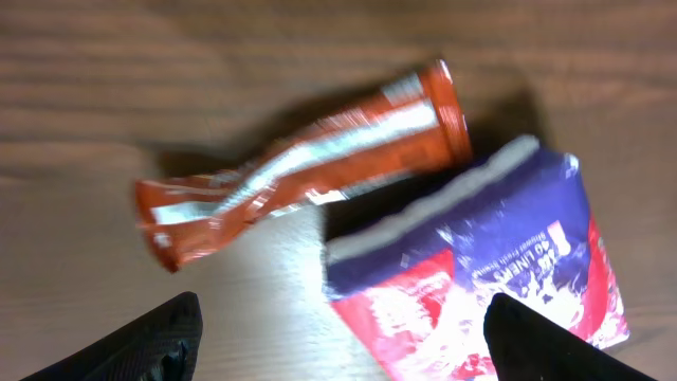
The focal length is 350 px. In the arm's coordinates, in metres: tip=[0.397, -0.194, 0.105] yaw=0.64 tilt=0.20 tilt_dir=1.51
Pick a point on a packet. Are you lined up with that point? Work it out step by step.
Packet: pixel (494, 236)
Spot straight below the gripper: (318, 207)
Offset right in the image ≈ 0.076 m
Offset up in the image ≈ -0.003 m
Image right, in the arm's axes = (cos(yaw), sin(yaw)) = (cos(0.64), sin(0.64)) = (0.802, 0.597)
Image up, in the arm's axes = (-sin(yaw), cos(yaw)) = (-0.597, 0.802)
Move = offset right × image right + offset up × image up = 0.076 × (0.802, 0.597) + (-0.003) × (-0.597, 0.802) = (0.063, 0.043) m
New position = tip + move = (0.397, -0.194) + (0.063, 0.043) = (0.460, -0.151) m
Length of the move = √(0.063² + 0.043²) = 0.076 m
Lined up (within 0.02 m)? 0.076 ≥ 0.02, so no
